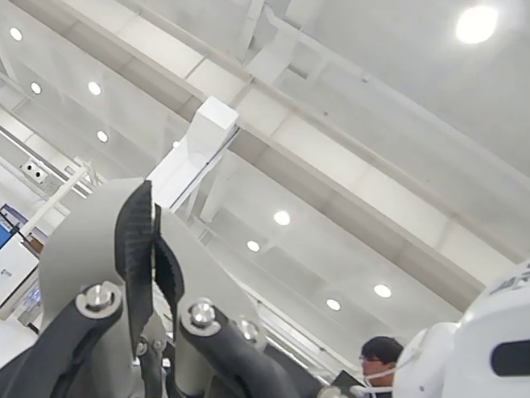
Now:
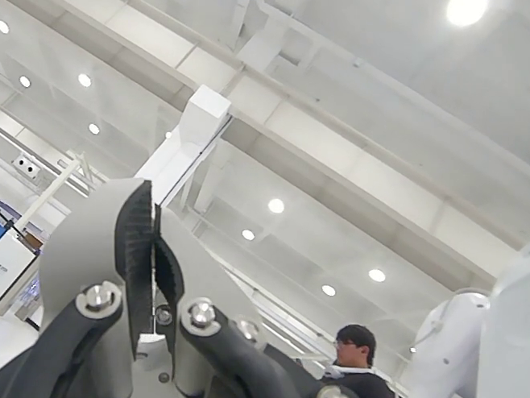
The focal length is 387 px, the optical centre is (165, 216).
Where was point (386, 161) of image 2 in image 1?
[392, 176]
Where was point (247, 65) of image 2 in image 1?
[256, 78]
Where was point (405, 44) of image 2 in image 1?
[413, 61]
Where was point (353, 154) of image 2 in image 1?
[359, 168]
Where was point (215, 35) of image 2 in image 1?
[225, 47]
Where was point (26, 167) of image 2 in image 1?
[34, 172]
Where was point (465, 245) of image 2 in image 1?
[471, 262]
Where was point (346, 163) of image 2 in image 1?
[353, 177]
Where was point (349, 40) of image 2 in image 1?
[358, 55]
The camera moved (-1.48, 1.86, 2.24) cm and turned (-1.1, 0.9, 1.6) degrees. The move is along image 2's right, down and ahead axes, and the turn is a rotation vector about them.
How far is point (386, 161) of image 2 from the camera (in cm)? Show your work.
Match in image 1: (392, 176)
Lens distortion: too large to triangulate
Depth by eye: about 472.7 cm
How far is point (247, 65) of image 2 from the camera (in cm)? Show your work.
Match in image 1: (256, 78)
Lens distortion: small
With the camera's turn undone = (256, 78) rotated by (1.1, -0.9, -1.6) degrees = (246, 68)
Shift in y = 68 - 65 = 3 px, too small to triangulate
Depth by eye: about 481.5 cm
